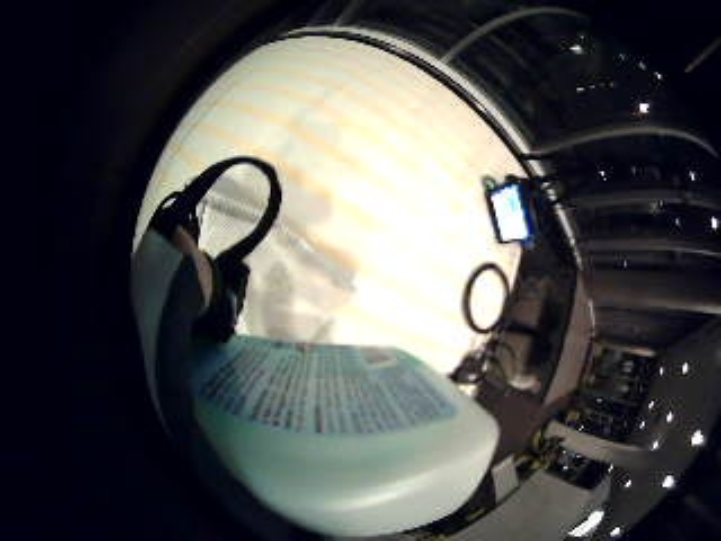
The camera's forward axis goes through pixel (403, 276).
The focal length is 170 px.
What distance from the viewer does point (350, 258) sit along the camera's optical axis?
237 millimetres

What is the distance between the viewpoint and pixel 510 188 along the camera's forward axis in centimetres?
28.7

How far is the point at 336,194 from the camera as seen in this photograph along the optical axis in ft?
0.734

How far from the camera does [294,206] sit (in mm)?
199

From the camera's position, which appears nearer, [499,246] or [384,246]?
[384,246]

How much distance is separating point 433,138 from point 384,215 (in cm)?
21.8

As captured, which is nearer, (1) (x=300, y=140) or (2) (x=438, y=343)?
(1) (x=300, y=140)

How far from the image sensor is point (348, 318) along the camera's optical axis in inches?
9.35

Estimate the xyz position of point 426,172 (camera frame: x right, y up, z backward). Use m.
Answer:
(0.044, 0.193, -0.284)

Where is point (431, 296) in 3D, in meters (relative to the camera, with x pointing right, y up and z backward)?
(0.049, -0.035, -0.294)

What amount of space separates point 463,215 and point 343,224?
0.743ft

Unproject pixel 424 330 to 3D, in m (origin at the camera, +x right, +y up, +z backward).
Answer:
(0.038, -0.094, -0.291)

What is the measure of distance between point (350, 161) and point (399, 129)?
0.425 ft

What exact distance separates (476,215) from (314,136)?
0.341 m

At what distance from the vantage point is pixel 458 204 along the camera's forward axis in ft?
1.028

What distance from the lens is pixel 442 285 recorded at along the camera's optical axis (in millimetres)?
303

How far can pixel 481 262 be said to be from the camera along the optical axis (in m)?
0.341

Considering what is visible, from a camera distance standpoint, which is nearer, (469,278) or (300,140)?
(300,140)

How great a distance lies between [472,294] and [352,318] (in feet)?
0.767

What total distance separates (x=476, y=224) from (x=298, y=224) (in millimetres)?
326

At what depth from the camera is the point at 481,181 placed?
13.41 inches
